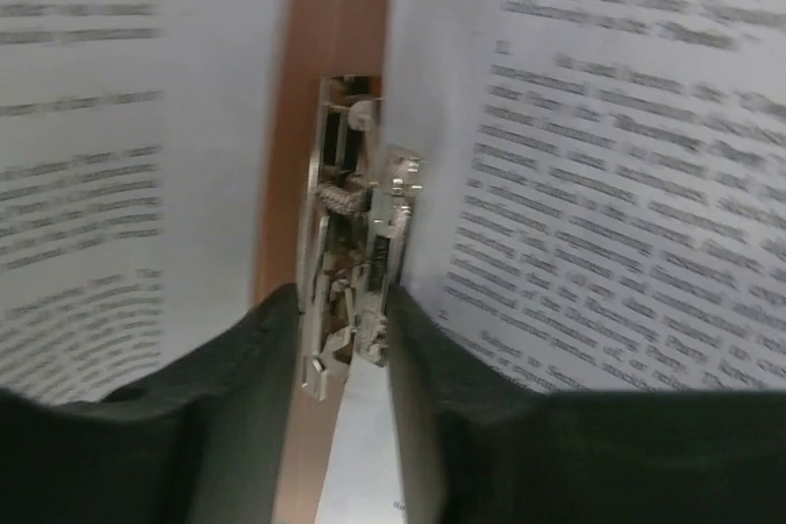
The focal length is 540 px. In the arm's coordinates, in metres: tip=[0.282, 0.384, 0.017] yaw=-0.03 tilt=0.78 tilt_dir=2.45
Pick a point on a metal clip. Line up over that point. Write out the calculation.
Metal clip: at (358, 208)
Where the gripper would land: (342, 299)
Error right in the image ≈ 0.004 m
Error up in the image ≈ 0.027 m
Image right, in the arm's axes = (cos(yaw), sin(yaw)) = (cos(-0.03), sin(-0.03)) = (1.000, -0.030)
Image up, in the arm's axes = (-sin(yaw), cos(yaw)) = (0.030, 1.000)
Move = error right × image right + error up × image up = 0.004 × (1.000, -0.030) + 0.027 × (0.030, 1.000) = (0.005, 0.027) m
Goal = tip + move = (0.282, 0.384) + (0.005, 0.027) = (0.287, 0.411) m
Length of the move = √(0.005² + 0.027²) = 0.027 m
Lined up before the move (within 0.02 m)? 0.027 ≥ 0.02, so no
